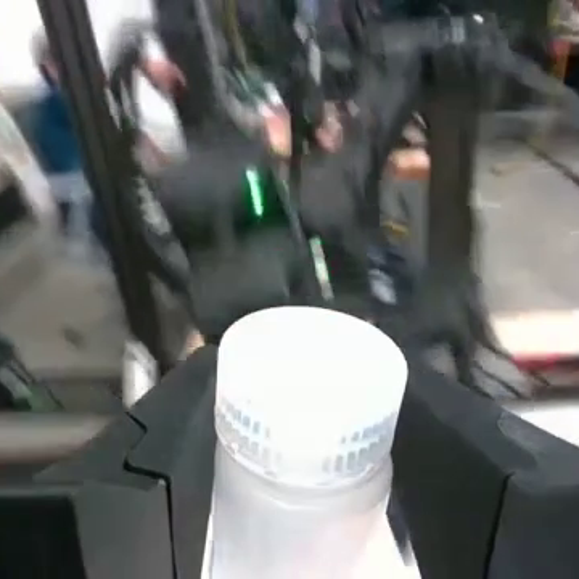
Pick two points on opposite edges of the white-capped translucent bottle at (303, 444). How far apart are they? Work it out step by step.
True size ≈ 2.8 cm
Opposite edges: (217, 440), (392, 450)
Size in the image = √((392 − 217)² + (450 − 440)²) = 175 px
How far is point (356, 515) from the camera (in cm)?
8.6
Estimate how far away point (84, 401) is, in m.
0.75
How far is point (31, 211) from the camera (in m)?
3.63
